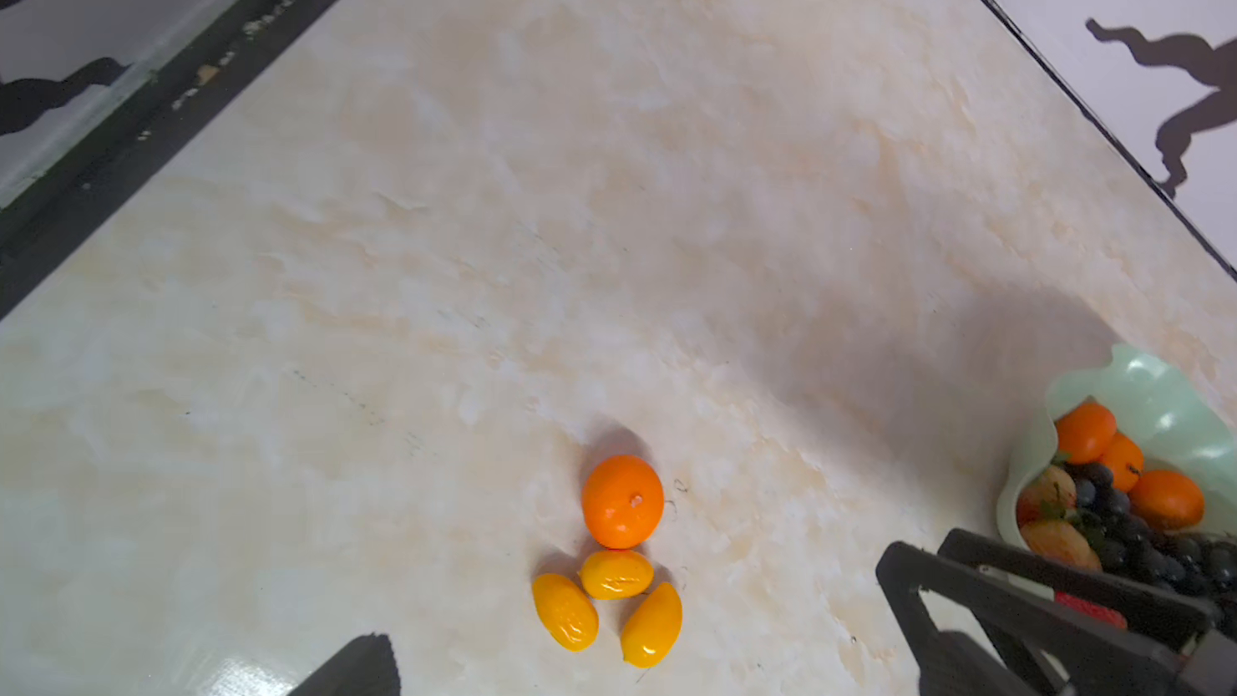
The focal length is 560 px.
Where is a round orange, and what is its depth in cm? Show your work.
Position in the image: (621, 497)
Edges: (581, 502), (664, 502)
Size in pixels = 664 − 581 = 83 px
True size ≈ 4.1 cm
Depth = focal length × true size / size in pixels = 560 × 4.1 / 83 = 27.7 cm
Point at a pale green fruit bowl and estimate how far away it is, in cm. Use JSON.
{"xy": [1172, 424], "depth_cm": 40.6}
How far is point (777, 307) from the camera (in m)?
0.359
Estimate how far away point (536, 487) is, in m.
0.292
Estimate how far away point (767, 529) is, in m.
0.333
